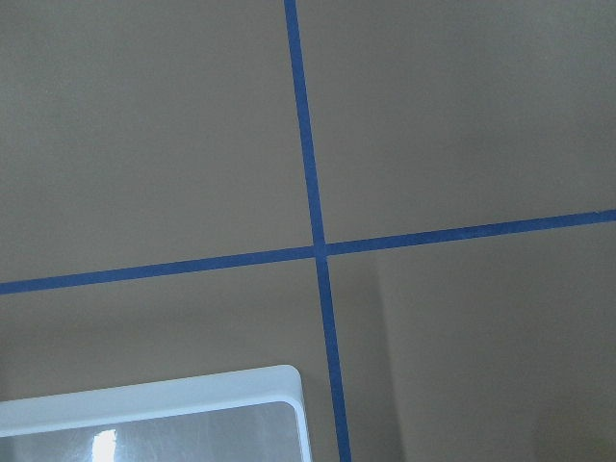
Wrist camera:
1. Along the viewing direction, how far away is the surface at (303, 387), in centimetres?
37.9 cm
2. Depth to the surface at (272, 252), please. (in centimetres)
38.1 cm
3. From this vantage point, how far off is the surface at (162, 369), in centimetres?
38.3 cm
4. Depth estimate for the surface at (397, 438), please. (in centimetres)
37.5 cm
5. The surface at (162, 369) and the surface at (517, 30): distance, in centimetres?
41.6 cm
